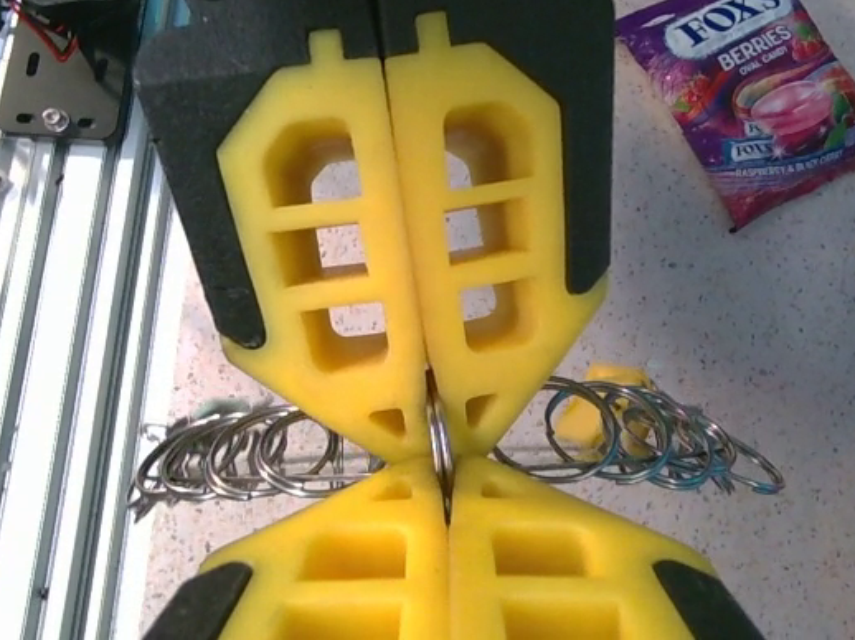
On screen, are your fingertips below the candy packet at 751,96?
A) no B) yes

B

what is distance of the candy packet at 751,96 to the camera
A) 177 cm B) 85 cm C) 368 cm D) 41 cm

D

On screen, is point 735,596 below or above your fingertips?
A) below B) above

A

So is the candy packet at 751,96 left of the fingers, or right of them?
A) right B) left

A

